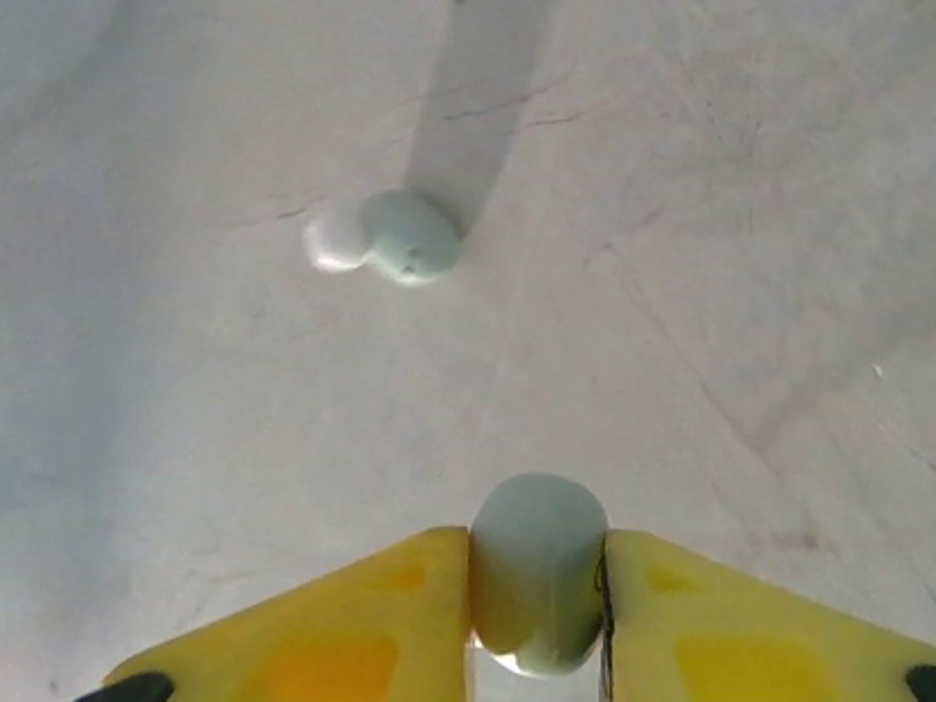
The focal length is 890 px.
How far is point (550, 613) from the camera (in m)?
0.086
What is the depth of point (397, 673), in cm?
6.4
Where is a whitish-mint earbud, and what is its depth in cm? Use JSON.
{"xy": [538, 554], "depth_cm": 8.6}
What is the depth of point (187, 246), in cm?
22.3
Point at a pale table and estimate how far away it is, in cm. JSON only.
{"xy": [894, 41], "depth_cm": 12.6}
